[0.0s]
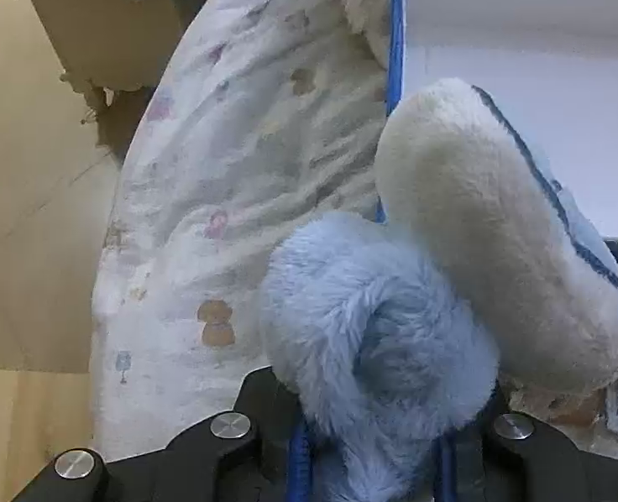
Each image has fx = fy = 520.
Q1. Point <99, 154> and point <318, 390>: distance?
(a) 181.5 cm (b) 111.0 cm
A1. (b)

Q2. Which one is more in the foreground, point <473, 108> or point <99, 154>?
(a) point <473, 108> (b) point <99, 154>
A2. (a)

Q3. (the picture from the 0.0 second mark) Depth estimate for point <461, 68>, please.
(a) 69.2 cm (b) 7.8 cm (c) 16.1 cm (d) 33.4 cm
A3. (d)

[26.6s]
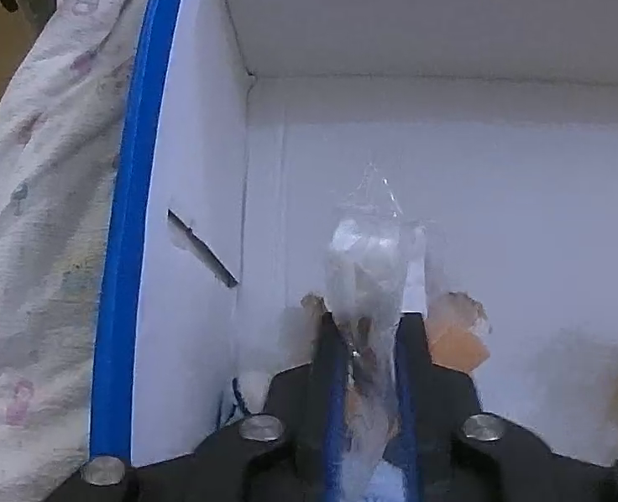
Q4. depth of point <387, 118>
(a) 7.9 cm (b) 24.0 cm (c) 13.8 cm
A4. (b)

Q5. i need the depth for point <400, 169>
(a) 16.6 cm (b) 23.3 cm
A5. (b)

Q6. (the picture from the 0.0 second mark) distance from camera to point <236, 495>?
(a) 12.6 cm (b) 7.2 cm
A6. (b)

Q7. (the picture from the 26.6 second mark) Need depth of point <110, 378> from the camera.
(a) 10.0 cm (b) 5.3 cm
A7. (a)

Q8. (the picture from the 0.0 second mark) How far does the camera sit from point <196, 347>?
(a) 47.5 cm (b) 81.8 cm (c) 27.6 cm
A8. (c)

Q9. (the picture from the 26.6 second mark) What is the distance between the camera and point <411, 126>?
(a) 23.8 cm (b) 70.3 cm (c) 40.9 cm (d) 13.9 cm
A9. (a)

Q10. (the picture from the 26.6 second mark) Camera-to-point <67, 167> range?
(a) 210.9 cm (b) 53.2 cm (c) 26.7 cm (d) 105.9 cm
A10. (c)

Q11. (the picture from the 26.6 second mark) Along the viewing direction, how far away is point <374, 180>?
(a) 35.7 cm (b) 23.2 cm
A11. (b)

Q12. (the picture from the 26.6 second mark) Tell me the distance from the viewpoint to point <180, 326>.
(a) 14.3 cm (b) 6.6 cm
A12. (a)

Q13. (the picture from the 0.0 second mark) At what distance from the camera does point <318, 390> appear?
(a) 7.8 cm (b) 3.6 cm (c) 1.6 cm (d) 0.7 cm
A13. (a)

